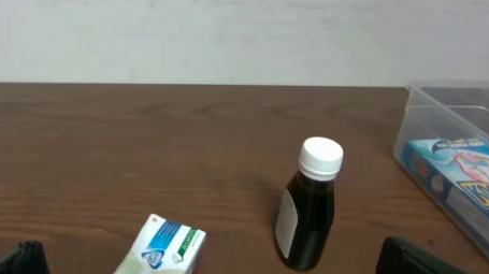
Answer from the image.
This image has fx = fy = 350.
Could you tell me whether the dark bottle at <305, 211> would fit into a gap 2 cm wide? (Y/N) N.
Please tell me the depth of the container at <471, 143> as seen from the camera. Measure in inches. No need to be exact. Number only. 13
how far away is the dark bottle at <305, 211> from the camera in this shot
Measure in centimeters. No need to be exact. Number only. 27
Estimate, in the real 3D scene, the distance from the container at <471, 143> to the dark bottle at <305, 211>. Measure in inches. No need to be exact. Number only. 8
